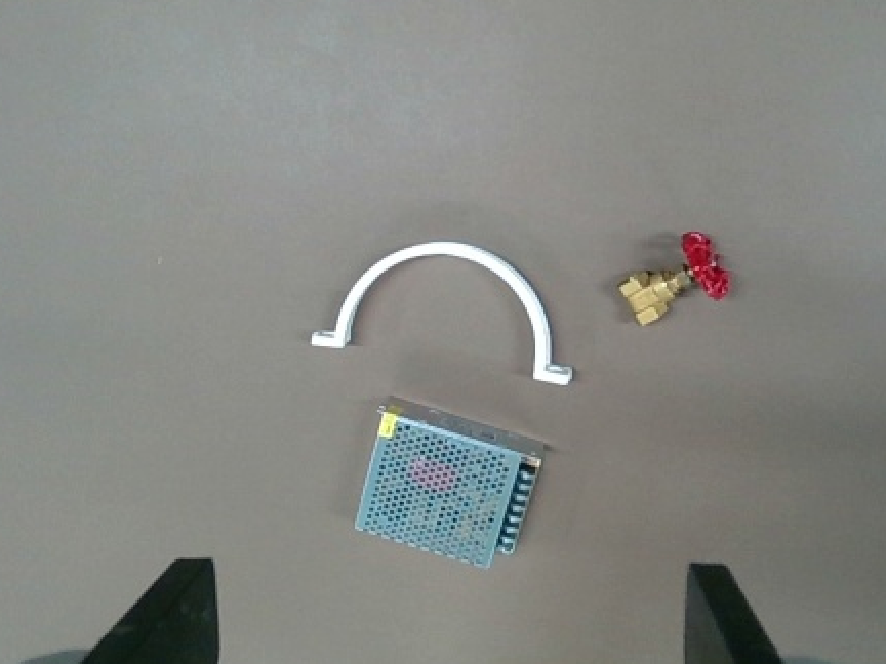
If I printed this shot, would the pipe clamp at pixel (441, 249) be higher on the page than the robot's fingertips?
Yes.

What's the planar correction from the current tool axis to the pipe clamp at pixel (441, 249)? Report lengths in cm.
You'd move 3.4 centimetres left and 6.7 centimetres up.

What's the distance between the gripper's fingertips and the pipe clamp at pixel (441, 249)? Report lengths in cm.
Around 44.0 centimetres, I'd say.

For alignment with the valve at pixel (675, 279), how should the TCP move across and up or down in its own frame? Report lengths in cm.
Move 13.5 centimetres right and 4.5 centimetres up.

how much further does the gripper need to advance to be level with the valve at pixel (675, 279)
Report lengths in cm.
The valve at pixel (675, 279) is 41.4 centimetres ahead.

